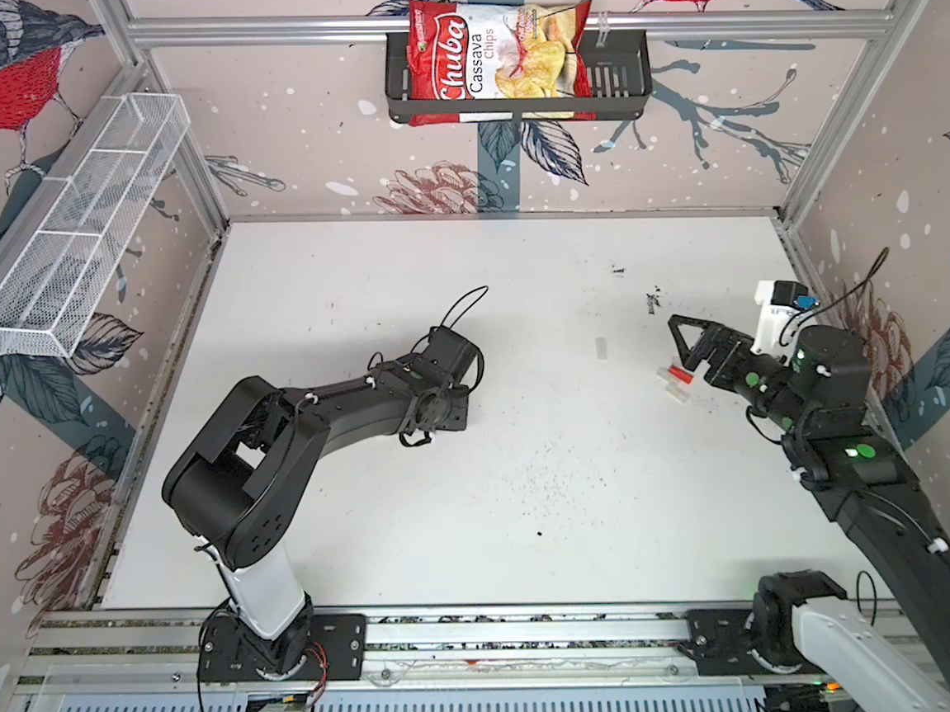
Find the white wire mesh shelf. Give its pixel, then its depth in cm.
(77, 247), 77.0 cm
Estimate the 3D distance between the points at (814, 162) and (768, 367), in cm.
65.8
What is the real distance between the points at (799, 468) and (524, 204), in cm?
78.6
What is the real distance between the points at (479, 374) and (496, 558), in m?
0.256
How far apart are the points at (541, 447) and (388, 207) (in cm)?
60.2
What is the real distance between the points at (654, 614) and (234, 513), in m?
0.587
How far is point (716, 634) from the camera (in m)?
0.747
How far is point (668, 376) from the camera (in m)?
0.984
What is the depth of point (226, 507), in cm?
47.3
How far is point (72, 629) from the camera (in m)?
0.775
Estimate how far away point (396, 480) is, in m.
0.905
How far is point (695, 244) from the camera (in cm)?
119.2
